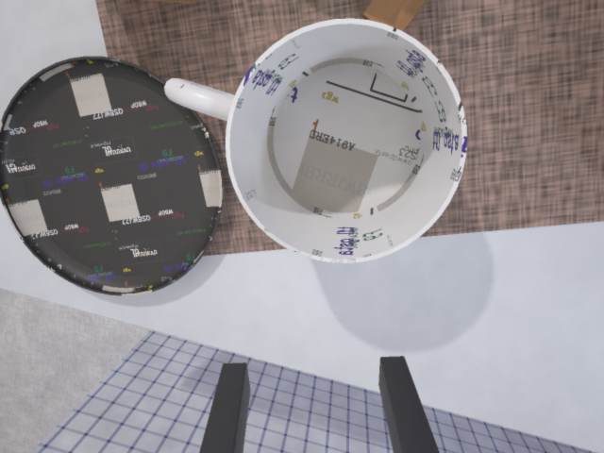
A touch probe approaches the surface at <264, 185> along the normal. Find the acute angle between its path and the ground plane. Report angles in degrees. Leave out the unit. 4
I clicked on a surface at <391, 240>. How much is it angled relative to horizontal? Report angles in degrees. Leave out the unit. 89
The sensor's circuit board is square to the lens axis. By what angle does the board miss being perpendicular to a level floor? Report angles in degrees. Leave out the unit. 74
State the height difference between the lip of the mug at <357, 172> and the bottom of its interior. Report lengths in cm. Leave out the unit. 7
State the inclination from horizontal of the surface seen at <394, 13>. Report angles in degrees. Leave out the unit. 0
